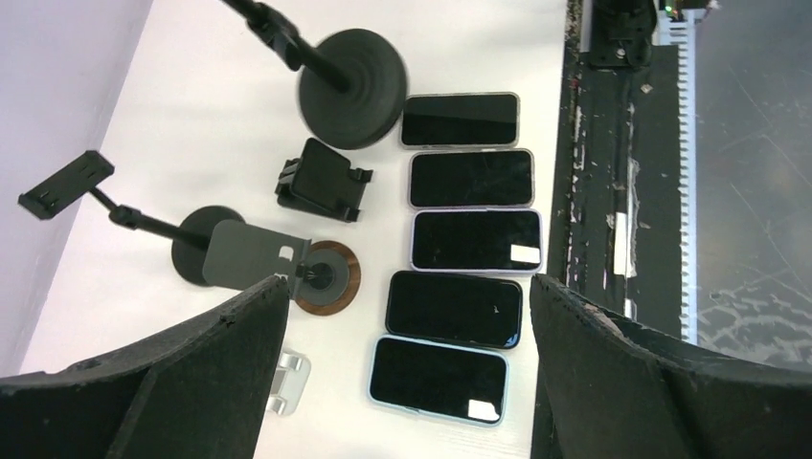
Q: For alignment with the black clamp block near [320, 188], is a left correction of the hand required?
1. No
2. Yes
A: 2
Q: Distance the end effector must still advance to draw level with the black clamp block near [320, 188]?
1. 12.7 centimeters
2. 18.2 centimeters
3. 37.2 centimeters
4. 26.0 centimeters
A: 4
